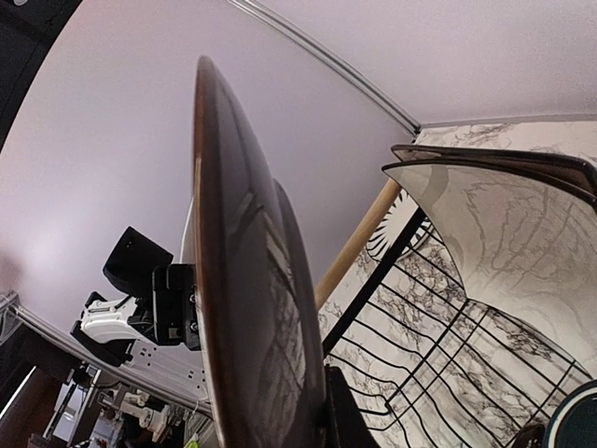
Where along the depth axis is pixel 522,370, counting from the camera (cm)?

26.0

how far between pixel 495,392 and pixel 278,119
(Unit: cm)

69.4

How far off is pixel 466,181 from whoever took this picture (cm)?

19.3

